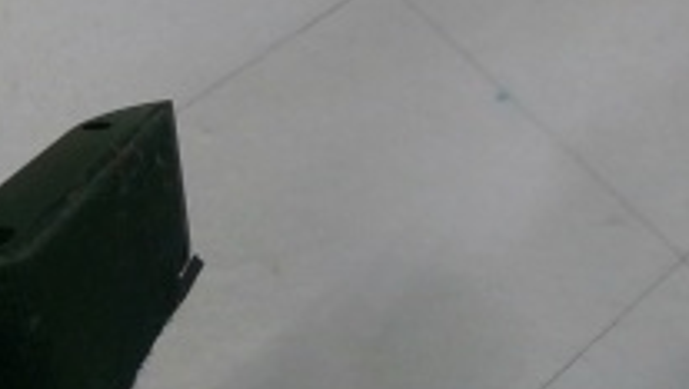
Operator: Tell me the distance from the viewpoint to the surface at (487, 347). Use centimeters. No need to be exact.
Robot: 13 cm
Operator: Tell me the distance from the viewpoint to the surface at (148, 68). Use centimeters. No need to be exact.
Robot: 17 cm
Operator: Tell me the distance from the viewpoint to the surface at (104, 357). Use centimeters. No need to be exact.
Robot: 8 cm
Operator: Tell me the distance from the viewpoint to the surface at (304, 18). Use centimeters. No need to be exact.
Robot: 17 cm
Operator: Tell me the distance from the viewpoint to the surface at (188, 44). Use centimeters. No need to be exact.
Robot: 17 cm
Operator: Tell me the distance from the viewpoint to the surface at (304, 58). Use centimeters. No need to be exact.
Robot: 16 cm
